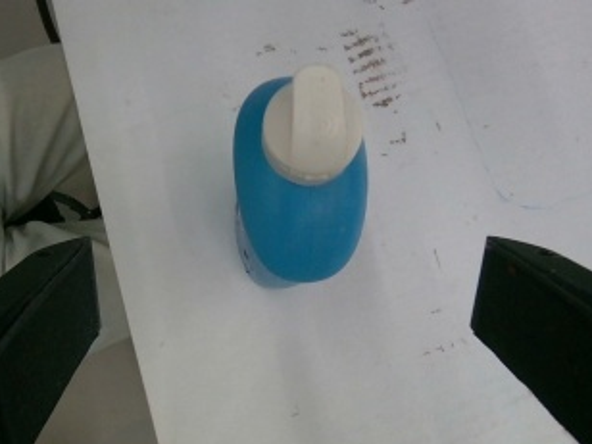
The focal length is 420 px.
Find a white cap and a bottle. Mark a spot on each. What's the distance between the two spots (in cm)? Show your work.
White cap: pixel (312, 120), depth ≈ 12.5 cm
Bottle: pixel (300, 158), depth ≈ 13.0 cm
Difference in the image plane ≈ 1.1 cm
Depth difference = 13.0 - 12.5 = 0.5 cm
Distance = √(difference in the image plane² + depth difference²) = √(1.1² + 0.5²) = 1.2 cm
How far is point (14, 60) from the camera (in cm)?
48.8
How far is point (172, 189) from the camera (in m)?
0.33
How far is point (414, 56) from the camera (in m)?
0.35
